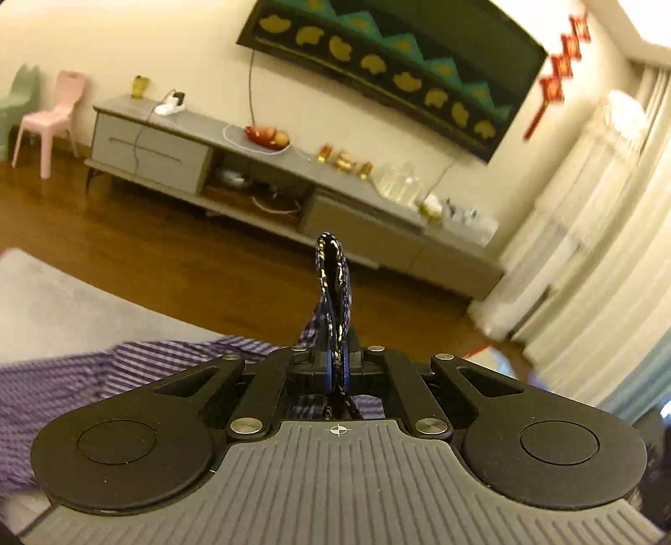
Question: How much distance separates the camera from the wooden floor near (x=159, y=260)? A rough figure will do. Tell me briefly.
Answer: Roughly 1.1 m.

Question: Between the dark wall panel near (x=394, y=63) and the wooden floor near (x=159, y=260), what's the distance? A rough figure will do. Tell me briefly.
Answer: About 1.4 m.

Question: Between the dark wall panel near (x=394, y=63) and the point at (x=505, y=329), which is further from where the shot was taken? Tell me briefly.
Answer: The point at (x=505, y=329) is the farther one.

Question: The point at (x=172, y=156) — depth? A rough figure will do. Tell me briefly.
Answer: I'd estimate 1.1 m.

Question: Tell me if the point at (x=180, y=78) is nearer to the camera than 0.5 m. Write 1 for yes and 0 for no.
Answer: 0

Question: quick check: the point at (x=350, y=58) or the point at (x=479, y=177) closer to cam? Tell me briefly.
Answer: It's the point at (x=350, y=58).

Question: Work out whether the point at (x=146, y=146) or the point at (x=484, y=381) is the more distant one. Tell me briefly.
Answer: That would be the point at (x=146, y=146).

